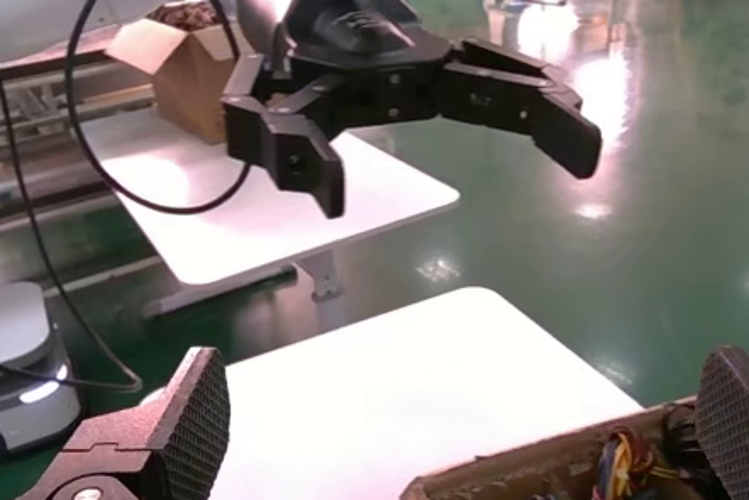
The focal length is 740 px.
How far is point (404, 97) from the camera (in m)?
0.332
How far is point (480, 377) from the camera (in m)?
1.018
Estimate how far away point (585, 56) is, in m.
4.566
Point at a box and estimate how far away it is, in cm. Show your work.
Location: (183, 58)
Endpoints: (163, 118), (172, 25)
Size in the image = sqrt((172 - 163)^2 + (118 - 25)^2) = 93 px
True size: about 25.9 cm
Distance from the camera = focal length * true size / size in the image = 740 * 25.9 / 93 = 206.1 cm
